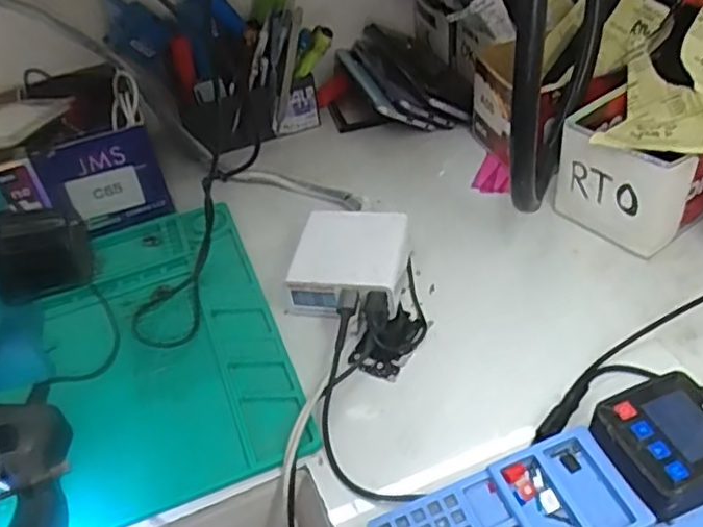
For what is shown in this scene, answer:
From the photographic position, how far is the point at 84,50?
2.116 ft

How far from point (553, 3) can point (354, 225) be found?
29.6 cm

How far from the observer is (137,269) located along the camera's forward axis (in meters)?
0.603

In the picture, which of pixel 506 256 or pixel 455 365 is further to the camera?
pixel 506 256

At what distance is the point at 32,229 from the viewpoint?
1.238ft

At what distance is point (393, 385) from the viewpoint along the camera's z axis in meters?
0.491

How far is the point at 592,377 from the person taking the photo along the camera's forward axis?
46.9cm

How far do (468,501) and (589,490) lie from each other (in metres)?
0.073

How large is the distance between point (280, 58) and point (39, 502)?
1.569ft

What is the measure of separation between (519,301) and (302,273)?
168 mm

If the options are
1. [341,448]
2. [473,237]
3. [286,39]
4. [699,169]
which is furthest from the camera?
[286,39]

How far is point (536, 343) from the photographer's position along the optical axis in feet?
1.623

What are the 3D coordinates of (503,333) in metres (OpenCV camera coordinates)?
(0.113, 0.052, 0.508)

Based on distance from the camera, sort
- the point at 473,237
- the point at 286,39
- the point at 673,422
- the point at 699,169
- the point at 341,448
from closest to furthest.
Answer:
the point at 673,422 < the point at 341,448 < the point at 699,169 < the point at 473,237 < the point at 286,39

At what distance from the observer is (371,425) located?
0.476 metres

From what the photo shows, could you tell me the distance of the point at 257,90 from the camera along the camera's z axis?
0.704m

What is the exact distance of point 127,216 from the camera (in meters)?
0.637

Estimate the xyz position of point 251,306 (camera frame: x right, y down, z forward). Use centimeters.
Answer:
(-8.1, 3.5, 55.7)

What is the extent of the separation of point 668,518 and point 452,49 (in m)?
0.516

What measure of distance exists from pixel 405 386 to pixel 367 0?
474 millimetres

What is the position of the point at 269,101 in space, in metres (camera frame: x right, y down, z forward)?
(-0.085, -0.168, 0.715)

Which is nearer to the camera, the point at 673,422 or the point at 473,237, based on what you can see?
the point at 673,422

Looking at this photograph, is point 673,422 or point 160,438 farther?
point 160,438
